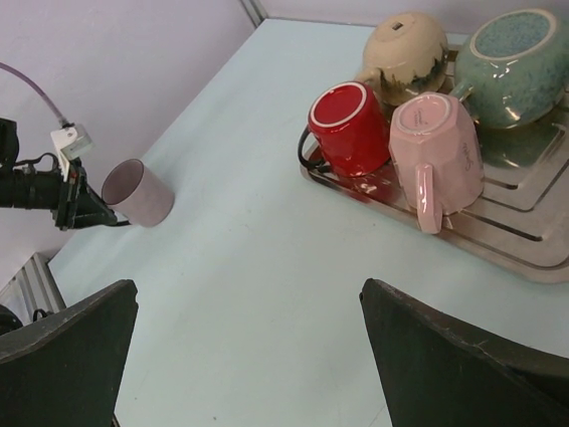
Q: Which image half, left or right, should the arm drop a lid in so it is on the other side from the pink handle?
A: left
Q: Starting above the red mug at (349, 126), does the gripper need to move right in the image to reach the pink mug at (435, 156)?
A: yes
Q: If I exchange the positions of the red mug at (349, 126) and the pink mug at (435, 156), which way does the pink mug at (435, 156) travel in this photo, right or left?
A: left
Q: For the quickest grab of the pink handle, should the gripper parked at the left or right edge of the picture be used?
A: right
